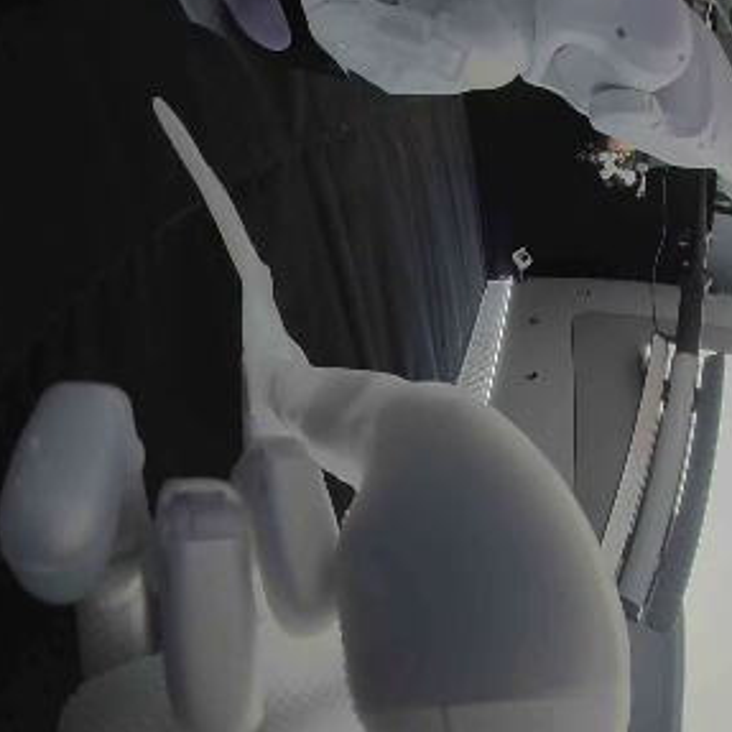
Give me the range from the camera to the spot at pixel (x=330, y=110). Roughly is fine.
Close to 97 cm.
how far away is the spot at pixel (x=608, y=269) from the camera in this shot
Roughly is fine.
247 cm or so.
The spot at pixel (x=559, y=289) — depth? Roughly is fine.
The spot at pixel (x=559, y=289) sits about 271 cm away.
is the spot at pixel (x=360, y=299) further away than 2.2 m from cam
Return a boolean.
False
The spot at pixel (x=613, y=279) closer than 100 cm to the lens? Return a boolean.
False
